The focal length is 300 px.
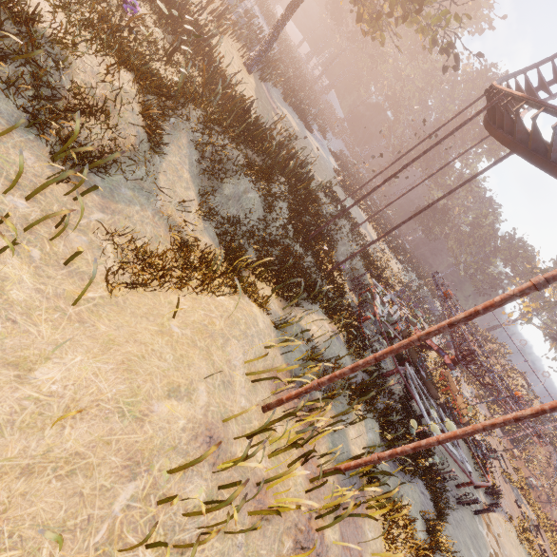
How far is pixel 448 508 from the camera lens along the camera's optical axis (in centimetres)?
1085

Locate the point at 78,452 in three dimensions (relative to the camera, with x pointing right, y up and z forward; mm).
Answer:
(-2373, -2072, 3611)

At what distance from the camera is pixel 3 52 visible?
5264mm

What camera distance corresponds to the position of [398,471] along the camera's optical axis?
1055 cm

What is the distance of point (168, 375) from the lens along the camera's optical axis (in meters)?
4.95

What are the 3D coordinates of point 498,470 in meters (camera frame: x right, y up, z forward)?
(16.66, -14.58, 22.30)

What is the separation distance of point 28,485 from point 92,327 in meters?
2.25

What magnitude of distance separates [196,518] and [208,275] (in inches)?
189

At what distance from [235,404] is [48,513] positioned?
3.08 m

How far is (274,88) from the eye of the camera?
28.2 metres

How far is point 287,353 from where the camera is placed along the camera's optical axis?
29.3 feet

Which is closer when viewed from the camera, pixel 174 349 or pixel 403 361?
pixel 174 349

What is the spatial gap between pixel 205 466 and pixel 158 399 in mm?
1207

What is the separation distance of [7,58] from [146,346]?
5.19m

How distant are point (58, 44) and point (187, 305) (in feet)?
18.5

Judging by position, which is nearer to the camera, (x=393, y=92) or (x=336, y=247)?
(x=336, y=247)

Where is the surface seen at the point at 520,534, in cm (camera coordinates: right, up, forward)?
(1400, -1483, 1693)

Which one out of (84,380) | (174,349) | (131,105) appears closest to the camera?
(84,380)

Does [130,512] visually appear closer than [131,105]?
Yes

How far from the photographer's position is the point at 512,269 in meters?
58.3

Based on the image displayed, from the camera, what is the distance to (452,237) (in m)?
68.5

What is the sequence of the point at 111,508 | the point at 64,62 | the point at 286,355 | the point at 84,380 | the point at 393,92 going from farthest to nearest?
the point at 393,92, the point at 286,355, the point at 64,62, the point at 84,380, the point at 111,508

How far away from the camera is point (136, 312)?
19.0ft
